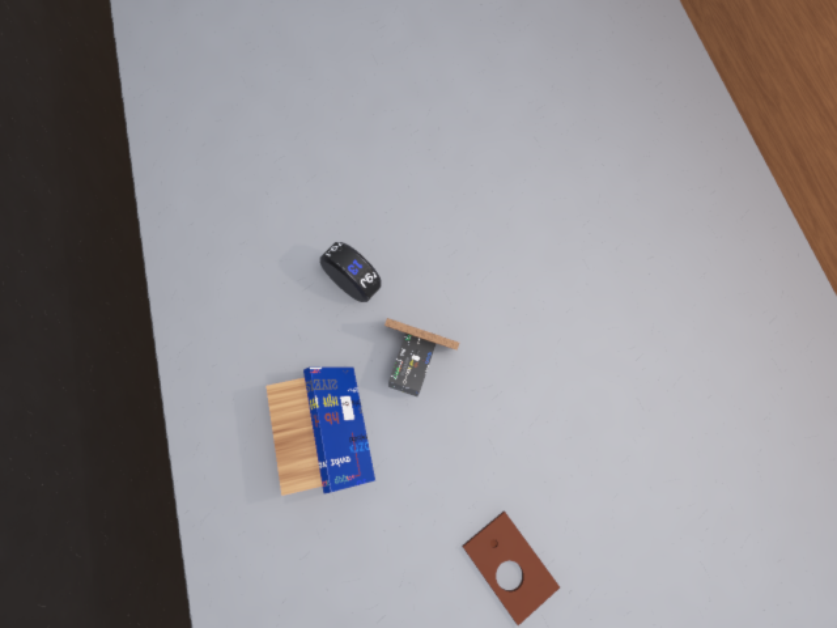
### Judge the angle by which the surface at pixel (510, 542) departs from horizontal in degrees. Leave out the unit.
0

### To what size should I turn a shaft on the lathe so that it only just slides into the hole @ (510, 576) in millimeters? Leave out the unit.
34

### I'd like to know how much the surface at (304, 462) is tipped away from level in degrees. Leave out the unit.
0

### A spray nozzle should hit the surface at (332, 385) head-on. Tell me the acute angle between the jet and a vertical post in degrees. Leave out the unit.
48

